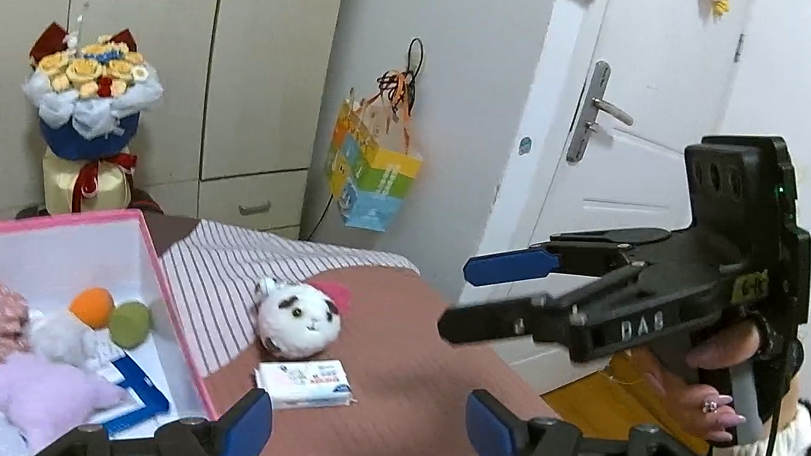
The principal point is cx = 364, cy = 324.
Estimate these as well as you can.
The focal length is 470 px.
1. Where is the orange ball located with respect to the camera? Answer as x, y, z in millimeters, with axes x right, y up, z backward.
(-262, -16, -399)
